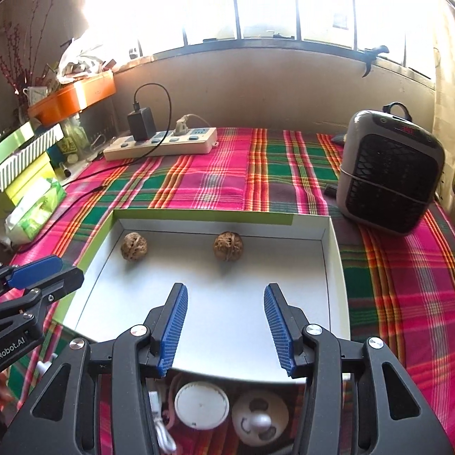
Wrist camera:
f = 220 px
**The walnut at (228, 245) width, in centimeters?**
2.7 cm.

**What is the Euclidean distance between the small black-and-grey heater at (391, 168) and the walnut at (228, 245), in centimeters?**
18.0 cm.

